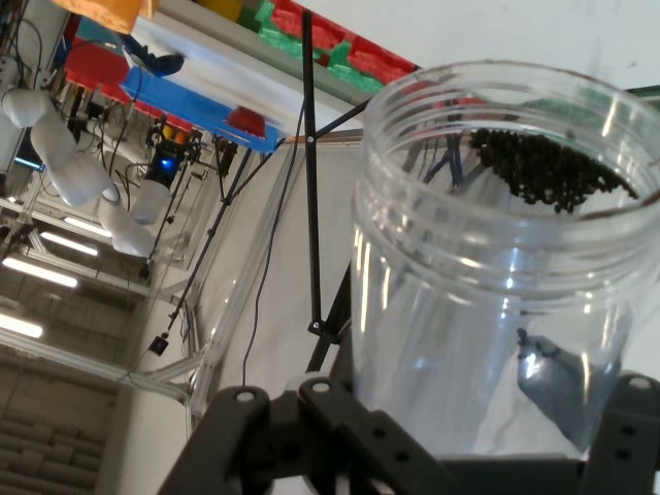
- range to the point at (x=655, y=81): 57 centimeters.
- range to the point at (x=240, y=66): 130 centimeters.
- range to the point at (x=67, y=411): 496 centimeters.
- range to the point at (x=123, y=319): 522 centimeters.
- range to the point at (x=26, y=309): 496 centimeters.
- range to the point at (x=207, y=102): 199 centimeters.
